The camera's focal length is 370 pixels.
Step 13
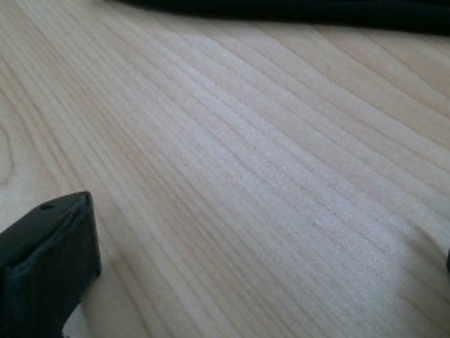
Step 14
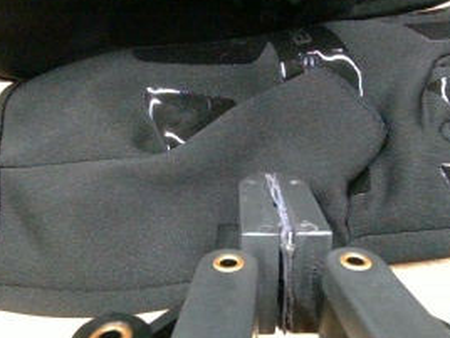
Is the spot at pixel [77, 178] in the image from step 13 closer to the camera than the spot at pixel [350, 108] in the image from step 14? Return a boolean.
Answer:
True
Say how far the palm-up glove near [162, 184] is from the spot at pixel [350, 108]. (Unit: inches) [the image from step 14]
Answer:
Approx. 3.1 inches.
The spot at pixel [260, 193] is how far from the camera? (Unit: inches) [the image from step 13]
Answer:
Approx. 4.3 inches.
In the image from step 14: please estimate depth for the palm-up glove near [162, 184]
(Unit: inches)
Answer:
Approx. 4.9 inches.
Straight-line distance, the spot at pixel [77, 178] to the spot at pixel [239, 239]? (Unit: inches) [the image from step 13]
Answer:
Approx. 2.0 inches.
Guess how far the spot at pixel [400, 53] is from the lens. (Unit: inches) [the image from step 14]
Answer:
Approx. 6.3 inches.
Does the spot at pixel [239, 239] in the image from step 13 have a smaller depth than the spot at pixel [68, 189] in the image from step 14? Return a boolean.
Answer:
True
